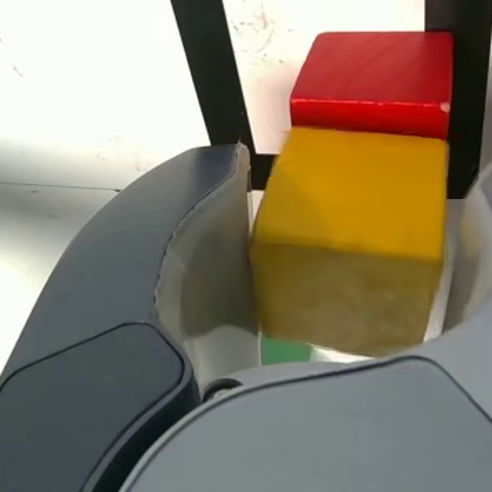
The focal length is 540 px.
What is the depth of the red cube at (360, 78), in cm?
14.3
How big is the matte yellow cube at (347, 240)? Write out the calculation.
True size ≈ 5.3 cm
Edge pixels: (337, 349), (357, 133)
Apparent size = √((357 − 337)² + (349 − 133)²) = 217 px
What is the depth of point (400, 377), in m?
0.062
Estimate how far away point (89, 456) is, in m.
0.062
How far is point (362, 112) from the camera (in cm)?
13.7
